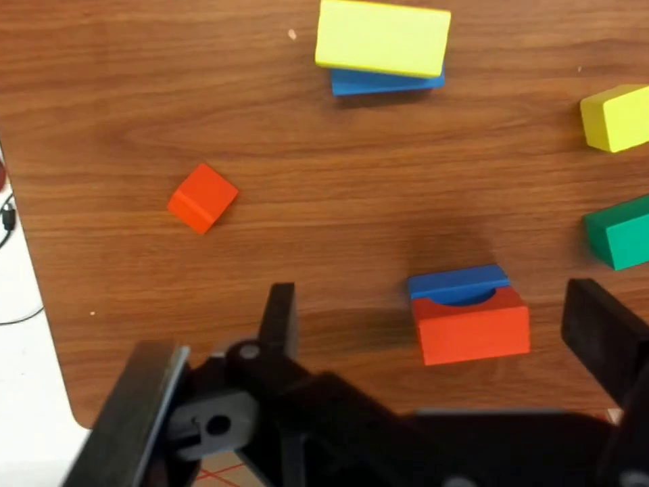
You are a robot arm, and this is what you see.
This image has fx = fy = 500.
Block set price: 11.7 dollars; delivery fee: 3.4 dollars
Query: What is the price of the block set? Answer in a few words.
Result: 11.7 dollars
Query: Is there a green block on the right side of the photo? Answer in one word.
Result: Yes
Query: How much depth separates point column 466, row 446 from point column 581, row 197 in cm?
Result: 22.2 centimeters
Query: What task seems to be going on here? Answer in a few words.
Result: Picking up or stacking blocks
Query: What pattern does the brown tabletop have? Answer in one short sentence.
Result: It has a streaky wood grain pattern.
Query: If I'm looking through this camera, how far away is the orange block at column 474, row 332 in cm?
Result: 27.6 centimeters
